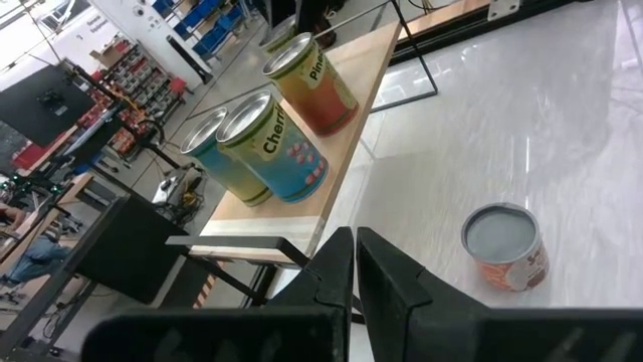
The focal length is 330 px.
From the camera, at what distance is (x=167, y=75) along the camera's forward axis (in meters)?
5.060

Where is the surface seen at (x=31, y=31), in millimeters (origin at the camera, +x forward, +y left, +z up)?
(3956, 3586, 1867)

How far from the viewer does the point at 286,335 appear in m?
0.036

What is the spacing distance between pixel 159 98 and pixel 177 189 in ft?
7.977

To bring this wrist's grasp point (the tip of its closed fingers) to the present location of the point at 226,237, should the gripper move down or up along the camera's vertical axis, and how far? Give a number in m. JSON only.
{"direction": "down", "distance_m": 0.033}

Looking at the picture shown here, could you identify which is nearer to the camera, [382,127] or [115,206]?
[382,127]

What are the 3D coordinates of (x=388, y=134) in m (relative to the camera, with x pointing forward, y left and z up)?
(0.572, -0.112, 0.088)

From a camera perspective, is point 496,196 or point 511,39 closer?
point 496,196

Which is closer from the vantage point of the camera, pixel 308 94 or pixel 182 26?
pixel 308 94

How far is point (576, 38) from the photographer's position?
0.458 meters

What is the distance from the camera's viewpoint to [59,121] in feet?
7.998

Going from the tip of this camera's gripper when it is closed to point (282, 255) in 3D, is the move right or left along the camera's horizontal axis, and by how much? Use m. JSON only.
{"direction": "left", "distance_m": 0.044}

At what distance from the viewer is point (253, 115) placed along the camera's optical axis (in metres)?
0.287

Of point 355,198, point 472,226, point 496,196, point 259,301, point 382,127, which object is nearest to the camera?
point 472,226

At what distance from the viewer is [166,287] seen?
2454 millimetres

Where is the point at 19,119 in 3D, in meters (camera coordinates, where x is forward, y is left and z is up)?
(2.261, 2.138, 0.456)

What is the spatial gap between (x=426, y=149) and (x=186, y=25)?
226.85 inches

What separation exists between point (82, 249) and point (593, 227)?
2.705 meters

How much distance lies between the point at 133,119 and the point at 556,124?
492.9cm

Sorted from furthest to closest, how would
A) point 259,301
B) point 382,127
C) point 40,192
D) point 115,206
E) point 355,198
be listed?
point 40,192 → point 115,206 → point 382,127 → point 355,198 → point 259,301

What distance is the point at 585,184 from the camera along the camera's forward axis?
12.91 inches

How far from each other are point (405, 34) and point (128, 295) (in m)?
2.527

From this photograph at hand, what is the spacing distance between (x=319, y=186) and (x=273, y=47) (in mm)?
188

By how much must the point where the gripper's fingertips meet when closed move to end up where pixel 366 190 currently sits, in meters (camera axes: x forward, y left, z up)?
(0.404, -0.055, 0.009)

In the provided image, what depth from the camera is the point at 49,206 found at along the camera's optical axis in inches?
96.10

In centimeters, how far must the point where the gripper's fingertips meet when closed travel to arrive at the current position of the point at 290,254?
16.5

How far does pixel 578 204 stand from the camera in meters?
0.320
